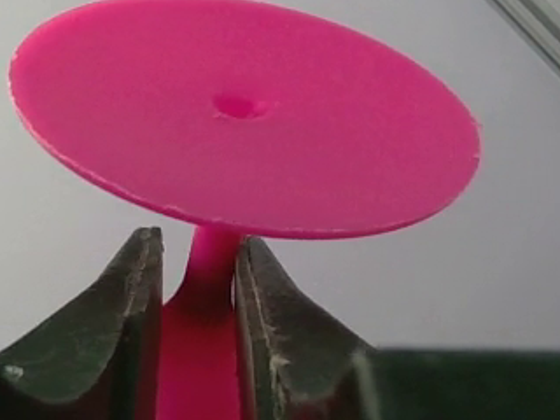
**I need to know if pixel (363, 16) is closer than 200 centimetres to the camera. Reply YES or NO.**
YES

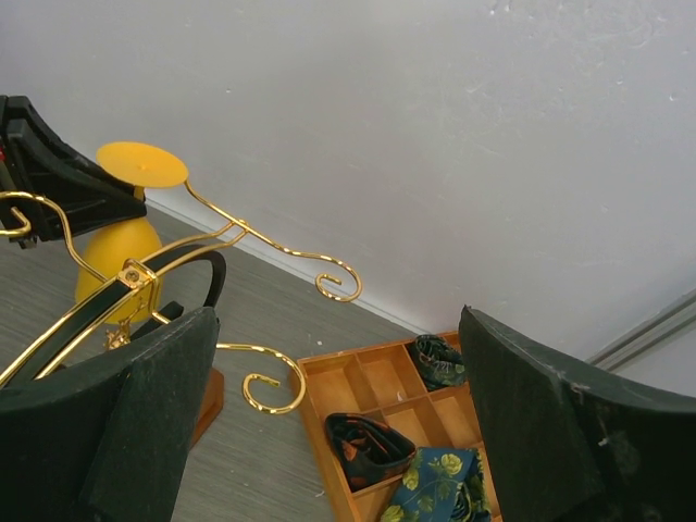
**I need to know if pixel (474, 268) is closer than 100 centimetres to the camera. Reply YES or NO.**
YES

